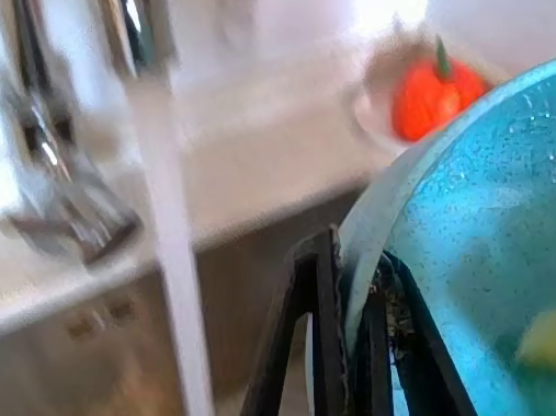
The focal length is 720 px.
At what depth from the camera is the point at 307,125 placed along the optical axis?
617 millimetres

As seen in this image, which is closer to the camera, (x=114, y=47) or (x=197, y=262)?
(x=114, y=47)

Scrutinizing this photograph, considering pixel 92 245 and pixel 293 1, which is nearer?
pixel 92 245

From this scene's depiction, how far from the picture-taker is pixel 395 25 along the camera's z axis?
659 mm

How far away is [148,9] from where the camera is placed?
22.4cm

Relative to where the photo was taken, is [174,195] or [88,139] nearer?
[174,195]

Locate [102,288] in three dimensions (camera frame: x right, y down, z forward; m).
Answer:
(-0.117, 0.055, 0.483)

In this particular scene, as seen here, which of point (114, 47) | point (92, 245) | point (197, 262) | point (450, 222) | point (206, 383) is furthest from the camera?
point (197, 262)

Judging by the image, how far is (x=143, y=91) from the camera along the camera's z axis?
0.773 feet

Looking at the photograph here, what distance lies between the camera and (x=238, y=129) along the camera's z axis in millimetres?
604

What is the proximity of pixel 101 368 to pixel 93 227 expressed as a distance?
15.5 centimetres

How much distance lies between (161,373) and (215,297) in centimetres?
7.9

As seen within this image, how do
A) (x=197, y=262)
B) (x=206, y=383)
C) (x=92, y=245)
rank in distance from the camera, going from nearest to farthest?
(x=206, y=383) < (x=92, y=245) < (x=197, y=262)

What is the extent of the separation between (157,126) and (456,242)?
4.64 inches

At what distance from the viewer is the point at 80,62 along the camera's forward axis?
0.503 m

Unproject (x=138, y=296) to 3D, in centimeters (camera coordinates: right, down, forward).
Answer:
(-9.8, 6.3, 50.9)

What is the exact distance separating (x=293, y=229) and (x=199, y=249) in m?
0.084

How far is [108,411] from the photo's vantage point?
0.558 metres

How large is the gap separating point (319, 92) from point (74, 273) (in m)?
0.273

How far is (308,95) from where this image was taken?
63.0 centimetres

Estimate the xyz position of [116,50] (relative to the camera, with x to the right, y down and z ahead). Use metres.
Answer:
(-0.049, -0.047, 0.227)

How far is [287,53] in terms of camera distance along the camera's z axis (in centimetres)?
60.7

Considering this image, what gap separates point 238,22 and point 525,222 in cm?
42.5
